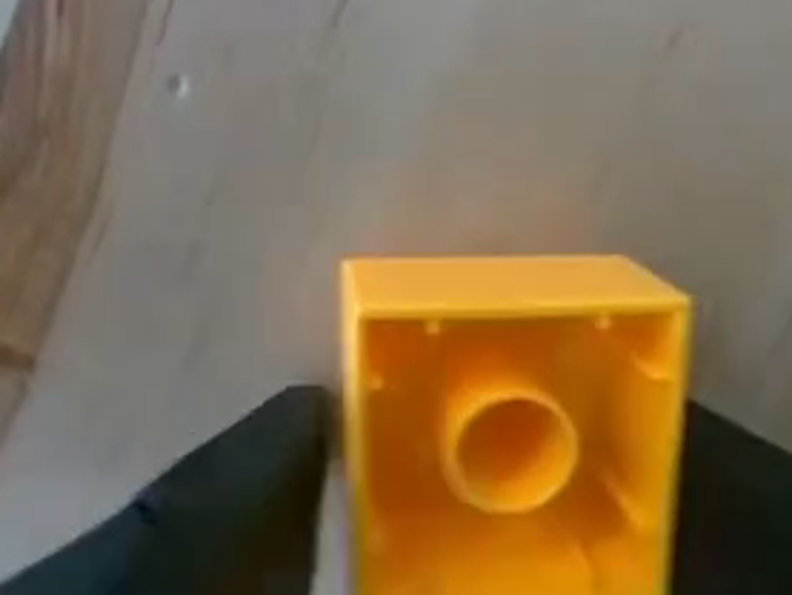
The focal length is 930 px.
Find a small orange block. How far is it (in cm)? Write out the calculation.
Location: (510, 350)
Opposite edges: (347, 436), (679, 436)
Span in pixels = 679 - 347 = 332 px
Actual span ~ 3.2 cm
Distance from the camera = focal length * actual span / span in pixels = 930 * 3.2 / 332 = 9.0 cm
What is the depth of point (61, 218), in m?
0.10
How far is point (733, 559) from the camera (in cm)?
8.2
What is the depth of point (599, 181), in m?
0.11
